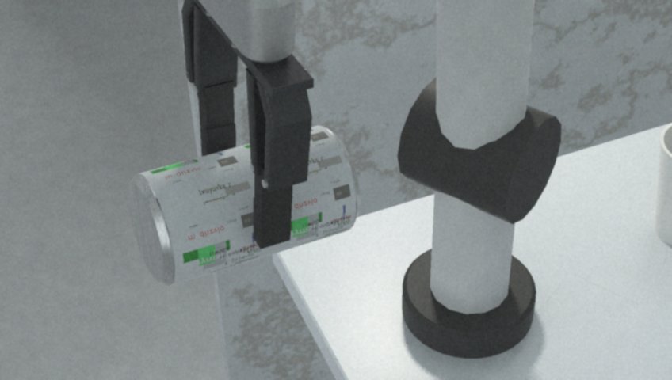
Let me check the distance from pixel (386, 11) to the can @ (218, 209).
A) 55 in B) 208 in C) 107 in D) 28 in
=> D
Let me check the distance from pixel (160, 290) to pixel (486, 122).
A) 84 in B) 119 in C) 169 in D) 59 in
=> D
Let me check the distance from pixel (327, 337) to pixel (509, 333).
A) 2 in B) 6 in C) 4 in
=> B
Let me check the distance from pixel (464, 321) to pixel (532, 134).
A) 12 in B) 16 in C) 8 in
=> C
quick check: the can @ (218, 209) or pixel (327, 337) closer to cam?
A) the can @ (218, 209) B) pixel (327, 337)
=> A
